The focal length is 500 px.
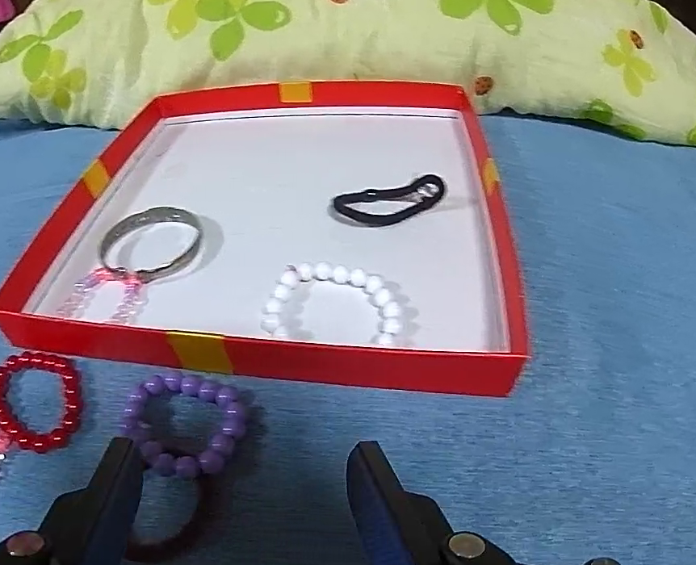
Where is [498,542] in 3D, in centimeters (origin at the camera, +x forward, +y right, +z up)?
(16.4, 6.2, -9.5)

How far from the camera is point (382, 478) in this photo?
0.331 ft

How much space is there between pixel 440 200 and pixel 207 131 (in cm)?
21.0

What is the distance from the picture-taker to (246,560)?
6.29 inches

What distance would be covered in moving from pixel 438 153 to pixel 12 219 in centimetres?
33.3

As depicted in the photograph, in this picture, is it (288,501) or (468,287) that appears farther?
(468,287)

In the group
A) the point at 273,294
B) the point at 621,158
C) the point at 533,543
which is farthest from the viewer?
the point at 621,158

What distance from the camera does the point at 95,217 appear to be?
310 mm

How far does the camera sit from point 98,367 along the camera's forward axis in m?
0.223

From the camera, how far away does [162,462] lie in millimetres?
172

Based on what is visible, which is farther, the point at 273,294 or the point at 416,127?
the point at 416,127

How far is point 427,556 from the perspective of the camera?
0.076 meters

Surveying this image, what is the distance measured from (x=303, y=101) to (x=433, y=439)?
30.0cm

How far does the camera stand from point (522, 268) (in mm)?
271

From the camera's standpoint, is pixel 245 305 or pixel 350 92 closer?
pixel 245 305

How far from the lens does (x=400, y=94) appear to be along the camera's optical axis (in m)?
0.384

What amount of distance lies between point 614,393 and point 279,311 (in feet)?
0.557

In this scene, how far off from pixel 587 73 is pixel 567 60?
2.1cm

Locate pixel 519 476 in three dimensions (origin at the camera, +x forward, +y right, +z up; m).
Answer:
(0.183, 0.073, -0.076)

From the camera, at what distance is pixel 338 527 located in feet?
0.558

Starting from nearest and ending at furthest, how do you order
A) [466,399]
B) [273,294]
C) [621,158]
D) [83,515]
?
[83,515] → [466,399] → [273,294] → [621,158]

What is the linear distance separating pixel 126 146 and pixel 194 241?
0.468 ft

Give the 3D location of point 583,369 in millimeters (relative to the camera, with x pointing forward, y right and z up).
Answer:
(221, 117, -39)
